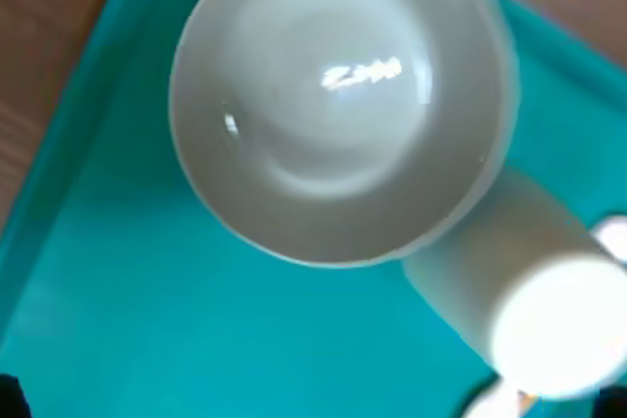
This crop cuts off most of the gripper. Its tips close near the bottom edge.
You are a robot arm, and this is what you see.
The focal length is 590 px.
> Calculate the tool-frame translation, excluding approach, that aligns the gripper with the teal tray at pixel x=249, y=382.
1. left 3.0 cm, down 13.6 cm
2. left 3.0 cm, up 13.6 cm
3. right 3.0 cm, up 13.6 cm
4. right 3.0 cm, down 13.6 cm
1. left 3.0 cm, down 13.6 cm
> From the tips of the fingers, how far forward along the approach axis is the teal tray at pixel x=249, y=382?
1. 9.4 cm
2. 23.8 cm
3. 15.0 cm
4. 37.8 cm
3. 15.0 cm
